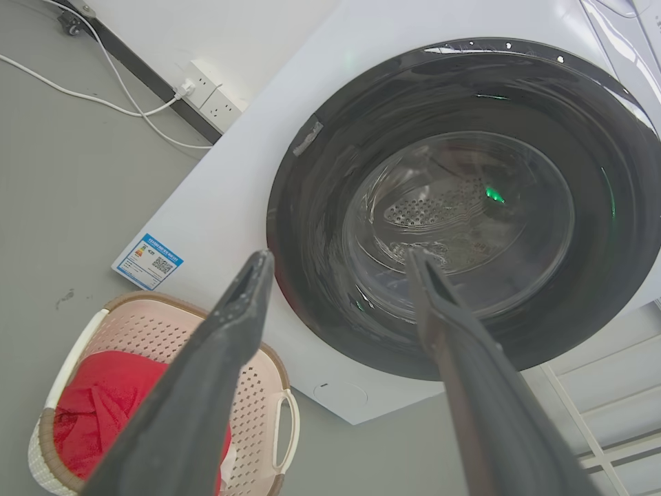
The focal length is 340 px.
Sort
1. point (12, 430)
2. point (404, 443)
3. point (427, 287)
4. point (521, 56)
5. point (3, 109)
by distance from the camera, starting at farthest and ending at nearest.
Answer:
point (404, 443), point (3, 109), point (12, 430), point (521, 56), point (427, 287)

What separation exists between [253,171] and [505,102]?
0.319m

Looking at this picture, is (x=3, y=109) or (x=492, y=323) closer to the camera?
(x=492, y=323)

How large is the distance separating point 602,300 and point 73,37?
1375mm

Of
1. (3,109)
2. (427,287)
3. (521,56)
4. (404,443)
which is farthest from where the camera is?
(404,443)

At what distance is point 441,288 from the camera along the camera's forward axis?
87 millimetres

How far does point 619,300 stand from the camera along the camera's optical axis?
1.439 feet

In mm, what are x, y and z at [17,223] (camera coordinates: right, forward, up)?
(-532, 581, 41)

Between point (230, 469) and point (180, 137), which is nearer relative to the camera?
point (230, 469)

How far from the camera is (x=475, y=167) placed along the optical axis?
0.444 meters

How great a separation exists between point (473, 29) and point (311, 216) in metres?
0.285

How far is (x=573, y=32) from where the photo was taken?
33.1cm

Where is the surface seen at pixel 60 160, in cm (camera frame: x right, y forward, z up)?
(-55.7, 70.4, 18.1)

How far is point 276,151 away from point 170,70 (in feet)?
2.721

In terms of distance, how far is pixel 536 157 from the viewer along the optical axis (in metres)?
0.397

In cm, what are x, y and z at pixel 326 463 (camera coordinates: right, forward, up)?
(-1.0, 75.0, -47.3)

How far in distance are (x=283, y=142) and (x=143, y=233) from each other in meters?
0.295

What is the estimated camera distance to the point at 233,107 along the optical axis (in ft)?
3.445

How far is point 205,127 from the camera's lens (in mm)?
1111

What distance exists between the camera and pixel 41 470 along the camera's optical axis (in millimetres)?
366

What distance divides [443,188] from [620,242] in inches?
9.19

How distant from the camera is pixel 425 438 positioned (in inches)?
41.03

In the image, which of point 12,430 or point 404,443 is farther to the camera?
point 404,443
